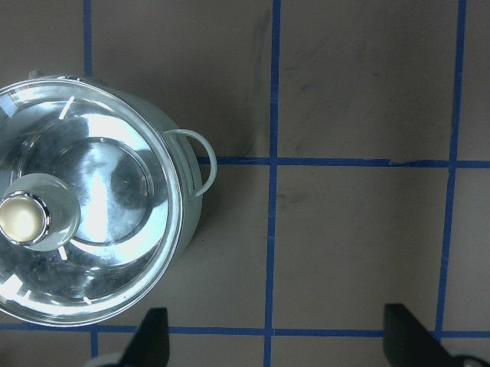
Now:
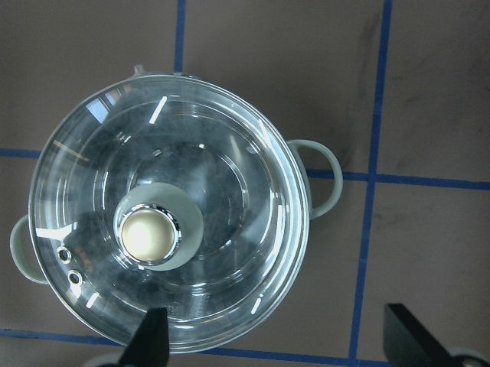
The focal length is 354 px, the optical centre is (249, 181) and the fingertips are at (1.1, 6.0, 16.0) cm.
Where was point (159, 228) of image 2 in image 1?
[32, 214]
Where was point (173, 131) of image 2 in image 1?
[76, 130]
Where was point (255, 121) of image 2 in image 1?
[132, 115]
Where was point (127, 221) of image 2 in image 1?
[4, 205]
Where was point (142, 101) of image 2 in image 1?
[33, 104]
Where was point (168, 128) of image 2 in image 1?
[70, 127]
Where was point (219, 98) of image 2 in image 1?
[100, 97]
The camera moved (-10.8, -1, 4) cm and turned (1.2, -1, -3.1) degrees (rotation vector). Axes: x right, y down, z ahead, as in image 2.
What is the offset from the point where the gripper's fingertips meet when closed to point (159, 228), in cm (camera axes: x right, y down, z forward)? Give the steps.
In image 1: (32, 214)
Lens distortion: small
Corrected for the turn = (32, 214) rotated by (-1.2, 1, 3.1) degrees = (38, 210)
Parallax in x = 38 - 159 = -121 px
Pixels from centre = 38 - 249 = -211 px
Depth = (focal length * move right - pixels from centre * move ahead) / parallax = (354 * (-10.8) - (-211) * 4) / (-121) = (-3823.2 - (-844)) / (-121) = -2979.2 / (-121) = 24.6 cm
Right of the camera = (x - centre x) * depth / focal length = (159 - 249) * 24.6 / 354 = -6.3 cm
Down from the camera = (y - centre y) * depth / focal length = (228 - 181) * 24.6 / 354 = 3.3 cm
Offset = (right, down, depth) - fingertips = (-6.3, 3.3, 24.6) - (1.1, 6.0, 16.0) = (-7.4, -2.7, 8.6) cm
If I closed now, would that point be between the fingertips? no
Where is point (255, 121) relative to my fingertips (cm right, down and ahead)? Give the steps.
In image 1: (132, 115)
Lens distortion: small
Corrected for the turn = (132, 115) rotated by (-1.2, 1, 3.1) degrees = (143, 117)
Parallax in x = 143 - 255 = -112 px
Pixels from centre = 143 - 249 = -106 px
Depth = (focal length * move right - pixels from centre * move ahead) / parallax = (354 * (-10.8) - (-106) * 4) / (-112) = (-3823.2 - (-424)) / (-112) = -3399.2 / (-112) = 30.3 cm
Right of the camera = (x - centre x) * depth / focal length = (255 - 249) * 30.3 / 354 = 0.5 cm
Down from the camera = (y - centre y) * depth / focal length = (121 - 181) * 30.3 / 354 = -5.1 cm
Offset = (right, down, depth) - fingertips = (0.5, -5.1, 30.3) - (1.1, 6.0, 16.0) = (-0.6, -11.1, 14.3) cm
If I closed now, would that point be between the fingertips? no
